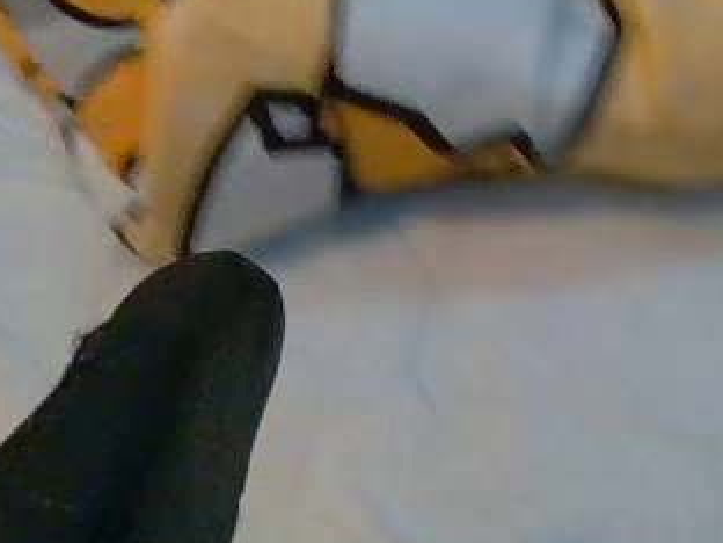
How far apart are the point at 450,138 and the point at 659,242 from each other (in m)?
0.075

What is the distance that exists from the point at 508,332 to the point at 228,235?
9.7 centimetres

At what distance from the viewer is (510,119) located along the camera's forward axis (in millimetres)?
269

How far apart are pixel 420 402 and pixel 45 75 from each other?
240 millimetres

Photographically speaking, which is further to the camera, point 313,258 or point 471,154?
point 313,258

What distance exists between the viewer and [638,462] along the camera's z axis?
10.25 inches

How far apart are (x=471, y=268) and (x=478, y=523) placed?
0.269 feet

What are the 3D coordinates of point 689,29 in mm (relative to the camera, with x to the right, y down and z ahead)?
(96, -71, 266)

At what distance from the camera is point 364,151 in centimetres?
28.7

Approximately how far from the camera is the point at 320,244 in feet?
1.059

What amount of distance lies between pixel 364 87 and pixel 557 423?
112 mm

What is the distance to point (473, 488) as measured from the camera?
26.7 cm

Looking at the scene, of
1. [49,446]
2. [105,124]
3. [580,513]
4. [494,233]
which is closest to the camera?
[49,446]

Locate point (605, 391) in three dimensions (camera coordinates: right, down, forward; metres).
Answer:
(0.071, 0.035, 0.272)

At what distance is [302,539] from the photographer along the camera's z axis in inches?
10.69

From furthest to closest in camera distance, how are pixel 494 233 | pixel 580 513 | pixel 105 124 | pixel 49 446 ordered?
pixel 105 124 → pixel 494 233 → pixel 580 513 → pixel 49 446

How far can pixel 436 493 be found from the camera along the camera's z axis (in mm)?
269

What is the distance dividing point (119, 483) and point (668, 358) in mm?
233

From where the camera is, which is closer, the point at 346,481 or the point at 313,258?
the point at 346,481

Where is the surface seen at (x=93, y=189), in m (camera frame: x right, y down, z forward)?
(-0.103, -0.032, 0.371)

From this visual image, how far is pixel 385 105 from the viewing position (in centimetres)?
27.4

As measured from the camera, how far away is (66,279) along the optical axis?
350 millimetres

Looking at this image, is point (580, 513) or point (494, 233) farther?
point (494, 233)
